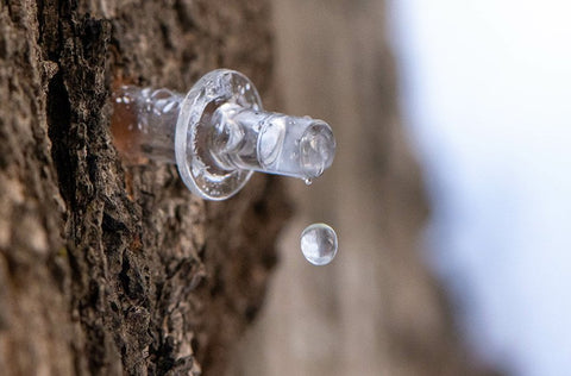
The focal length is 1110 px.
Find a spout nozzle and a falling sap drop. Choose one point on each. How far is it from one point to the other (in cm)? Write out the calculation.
Spout nozzle: pixel (243, 138), depth: about 13.7 cm
Falling sap drop: pixel (319, 244), depth: about 13.4 cm
Offset in the image plane: about 1.6 cm
Depth offset = 13.7 - 13.4 = 0.3 cm
Straight-line distance = sqrt(offset in the image plane^2 + depth offset^2) = sqrt(1.6^2 + 0.3^2) = 1.6 cm
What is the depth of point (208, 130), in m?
0.137
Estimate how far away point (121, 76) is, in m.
0.154
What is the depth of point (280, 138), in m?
0.133
